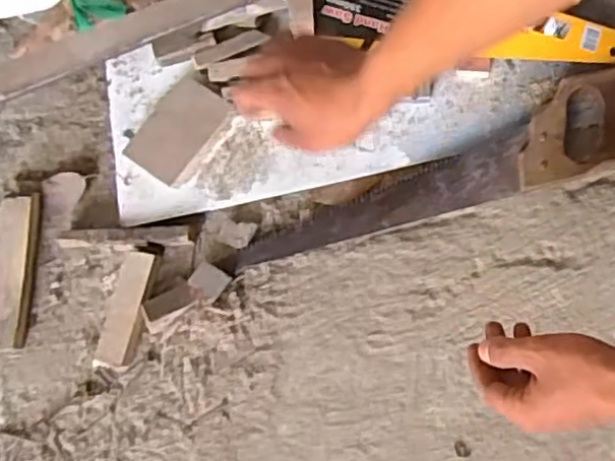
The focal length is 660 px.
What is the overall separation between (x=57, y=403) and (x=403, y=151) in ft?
1.281

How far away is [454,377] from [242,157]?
29.5 centimetres

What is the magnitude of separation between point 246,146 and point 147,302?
0.168 m

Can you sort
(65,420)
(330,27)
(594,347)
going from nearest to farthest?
(594,347) < (330,27) < (65,420)

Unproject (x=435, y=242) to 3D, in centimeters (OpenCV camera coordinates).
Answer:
(12.8, 1.1, 64.1)

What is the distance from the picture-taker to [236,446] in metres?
0.661

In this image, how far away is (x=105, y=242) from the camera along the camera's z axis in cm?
69.5

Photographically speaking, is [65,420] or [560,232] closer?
[560,232]

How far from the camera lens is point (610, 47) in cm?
58.9

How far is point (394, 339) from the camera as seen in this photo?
638 mm

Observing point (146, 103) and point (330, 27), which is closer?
point (330, 27)

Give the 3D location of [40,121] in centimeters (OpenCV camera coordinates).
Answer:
(-26.0, -11.7, 74.7)

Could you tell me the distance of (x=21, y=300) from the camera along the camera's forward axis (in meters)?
0.715

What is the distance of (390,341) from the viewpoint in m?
0.638

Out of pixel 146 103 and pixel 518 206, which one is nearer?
pixel 518 206

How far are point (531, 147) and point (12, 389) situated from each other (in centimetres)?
53.0

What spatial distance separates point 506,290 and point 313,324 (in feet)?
0.610

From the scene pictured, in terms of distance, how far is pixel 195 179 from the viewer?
0.684 m

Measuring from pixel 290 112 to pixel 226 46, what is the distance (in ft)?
0.684

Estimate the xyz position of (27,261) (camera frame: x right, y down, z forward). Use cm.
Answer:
(-25.2, 2.3, 71.8)

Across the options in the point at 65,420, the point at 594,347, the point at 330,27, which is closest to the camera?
the point at 594,347

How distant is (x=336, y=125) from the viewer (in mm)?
503

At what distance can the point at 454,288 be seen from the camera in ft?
2.063
